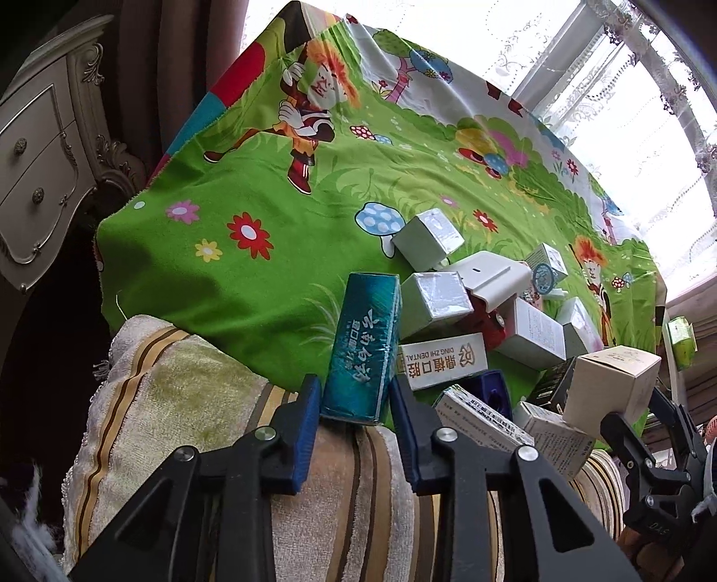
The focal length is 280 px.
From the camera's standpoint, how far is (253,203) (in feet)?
0.58

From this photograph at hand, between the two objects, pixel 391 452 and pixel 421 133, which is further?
pixel 421 133

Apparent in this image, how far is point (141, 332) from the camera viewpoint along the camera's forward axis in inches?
4.44

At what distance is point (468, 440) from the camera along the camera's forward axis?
7.1 cm

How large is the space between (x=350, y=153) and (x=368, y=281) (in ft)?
0.69

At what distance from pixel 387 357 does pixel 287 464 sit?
0.07 meters

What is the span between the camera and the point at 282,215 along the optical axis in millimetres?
194

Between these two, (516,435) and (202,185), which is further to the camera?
(202,185)

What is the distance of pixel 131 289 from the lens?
0.14m

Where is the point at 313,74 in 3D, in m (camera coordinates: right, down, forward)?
(-0.047, -0.275, 0.233)

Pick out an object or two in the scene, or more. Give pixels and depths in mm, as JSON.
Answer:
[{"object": "teal box", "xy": [365, 344], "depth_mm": 122}, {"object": "striped towel", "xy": [188, 394], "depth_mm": 96}, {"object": "green cartoon cloth", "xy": [251, 170], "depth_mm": 182}]

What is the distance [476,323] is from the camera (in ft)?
0.67

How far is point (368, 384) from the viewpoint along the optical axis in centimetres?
11.4

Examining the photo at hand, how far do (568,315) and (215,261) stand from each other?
357mm

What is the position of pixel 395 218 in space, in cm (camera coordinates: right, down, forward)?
(3.9, -8.4, 24.3)

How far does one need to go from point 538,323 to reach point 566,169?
51.3cm

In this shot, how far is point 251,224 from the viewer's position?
173 millimetres

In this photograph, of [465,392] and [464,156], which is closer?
[465,392]
